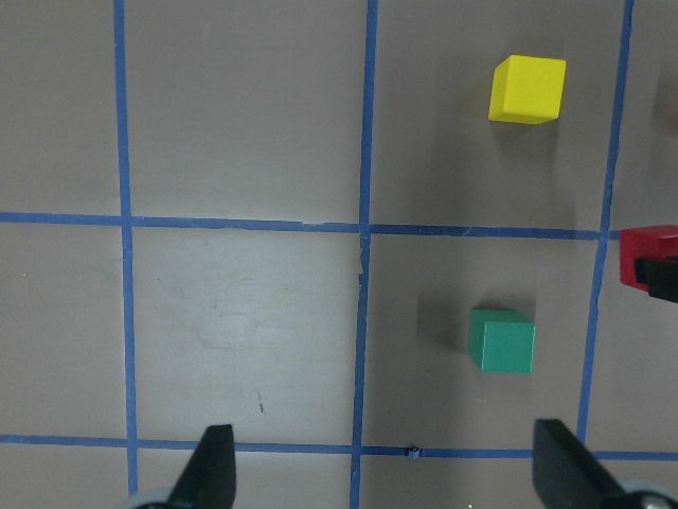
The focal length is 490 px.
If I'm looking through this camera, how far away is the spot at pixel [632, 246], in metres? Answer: around 0.443 metres
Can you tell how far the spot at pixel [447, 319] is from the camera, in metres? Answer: around 0.506 metres
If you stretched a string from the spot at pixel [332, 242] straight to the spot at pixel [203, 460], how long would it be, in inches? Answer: around 14.9 inches
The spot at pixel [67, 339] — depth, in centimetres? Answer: around 50.7 centimetres
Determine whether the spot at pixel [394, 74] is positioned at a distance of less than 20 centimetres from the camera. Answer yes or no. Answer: no
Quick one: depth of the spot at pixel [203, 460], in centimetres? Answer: around 12.3 centimetres
